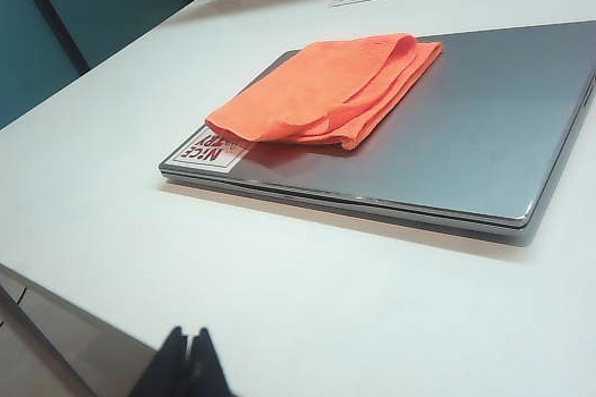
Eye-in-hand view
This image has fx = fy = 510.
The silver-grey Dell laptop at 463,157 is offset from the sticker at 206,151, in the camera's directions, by 7 in right, 0 in down and 6 in back.
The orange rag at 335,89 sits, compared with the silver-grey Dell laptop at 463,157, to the left in the photo.
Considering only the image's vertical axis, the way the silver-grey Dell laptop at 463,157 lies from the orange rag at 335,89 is down.
